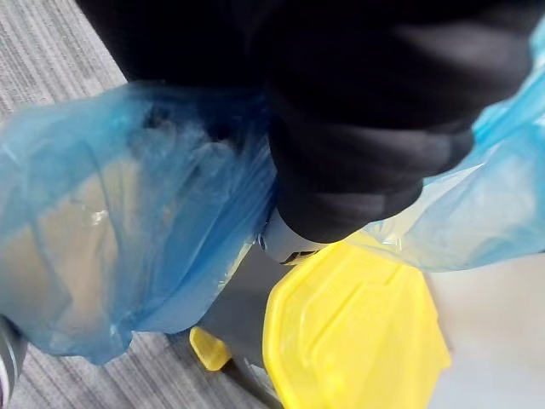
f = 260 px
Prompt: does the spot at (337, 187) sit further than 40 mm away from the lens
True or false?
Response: true

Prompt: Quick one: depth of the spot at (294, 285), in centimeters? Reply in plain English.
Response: From where the picture was taken, the spot at (294, 285) is about 28.9 cm away.

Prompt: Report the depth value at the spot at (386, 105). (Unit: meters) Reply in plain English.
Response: The camera sees the spot at (386, 105) at a depth of 0.053 m.

